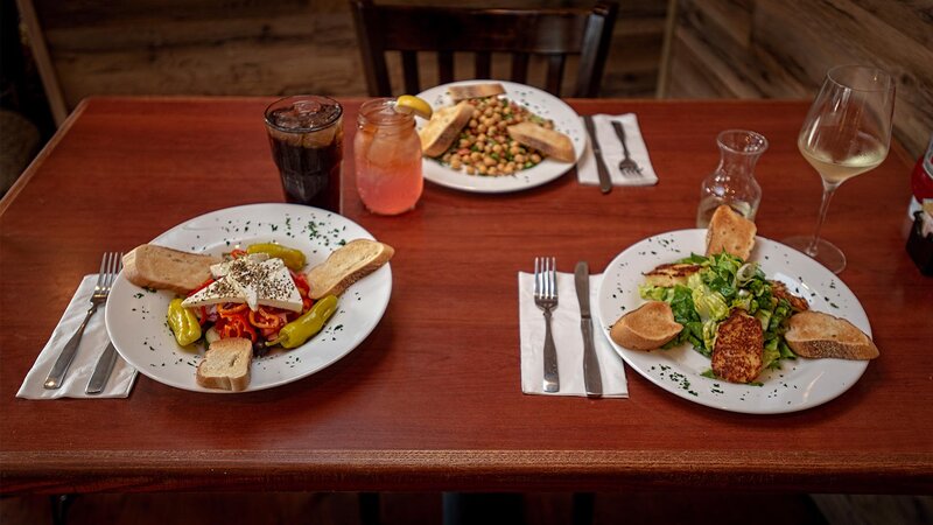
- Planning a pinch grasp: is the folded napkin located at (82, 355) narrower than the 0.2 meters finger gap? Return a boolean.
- true
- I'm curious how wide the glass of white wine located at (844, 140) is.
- around 0.098 meters
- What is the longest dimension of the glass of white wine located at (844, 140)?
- around 0.219 meters
